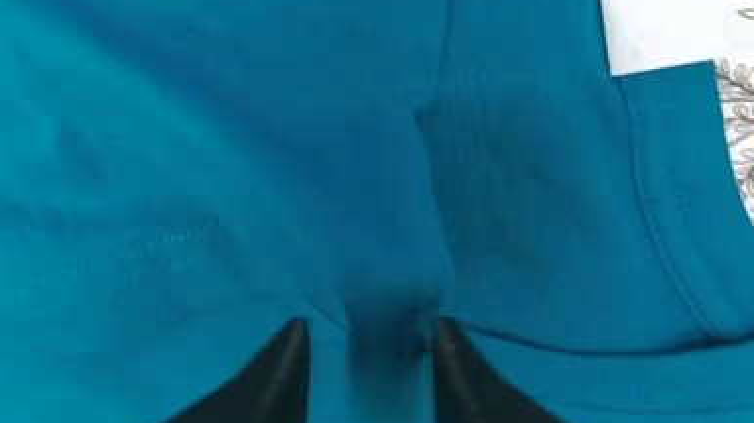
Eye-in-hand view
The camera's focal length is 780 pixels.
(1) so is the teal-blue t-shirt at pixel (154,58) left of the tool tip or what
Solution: Yep
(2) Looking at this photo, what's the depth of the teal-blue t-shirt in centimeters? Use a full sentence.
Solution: Along the camera's viewing axis, the teal-blue t-shirt is 17.9 cm out.
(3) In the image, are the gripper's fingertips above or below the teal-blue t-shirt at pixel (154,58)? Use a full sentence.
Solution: In the image, the gripper's fingertips are below the teal-blue t-shirt at pixel (154,58).
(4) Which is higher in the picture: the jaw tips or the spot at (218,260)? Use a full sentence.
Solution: In the picture, the spot at (218,260) appears higher than the jaw tips.
